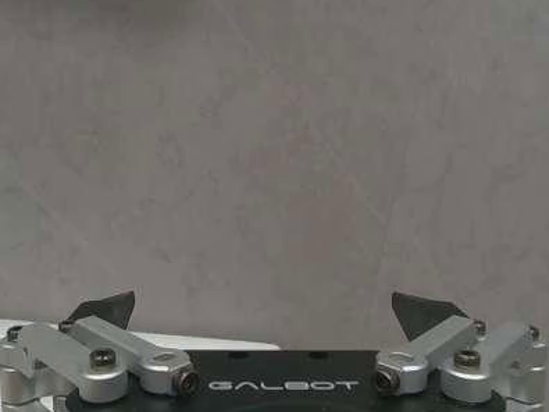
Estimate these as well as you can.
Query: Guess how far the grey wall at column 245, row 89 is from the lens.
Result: approx. 41cm
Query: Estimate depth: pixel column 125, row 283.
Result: approx. 44cm
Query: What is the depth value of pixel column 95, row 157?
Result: approx. 40cm
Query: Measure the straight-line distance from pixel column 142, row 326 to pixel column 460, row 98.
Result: approx. 33cm
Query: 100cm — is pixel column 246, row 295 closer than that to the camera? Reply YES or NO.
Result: YES
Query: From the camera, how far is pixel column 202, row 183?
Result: approx. 43cm
